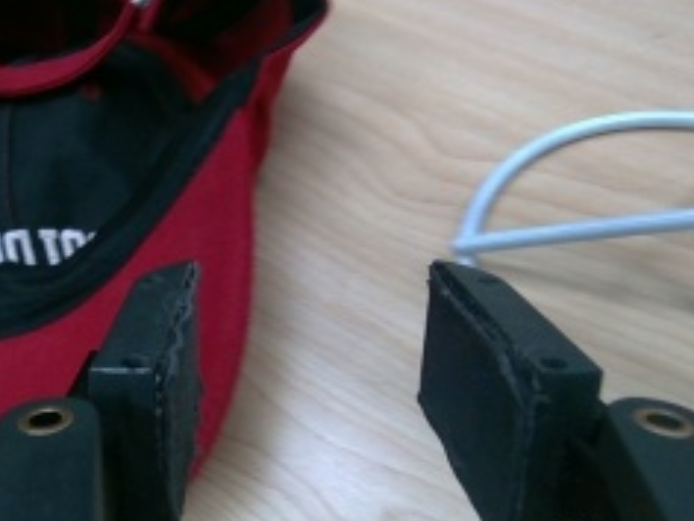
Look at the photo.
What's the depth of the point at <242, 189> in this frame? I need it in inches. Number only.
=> 7.2
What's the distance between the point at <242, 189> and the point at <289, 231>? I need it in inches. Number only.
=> 1.4
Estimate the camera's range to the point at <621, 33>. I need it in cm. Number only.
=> 26.7
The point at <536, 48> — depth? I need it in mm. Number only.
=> 265
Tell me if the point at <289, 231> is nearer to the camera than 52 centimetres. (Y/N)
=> Y
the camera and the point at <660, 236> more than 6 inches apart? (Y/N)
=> Y
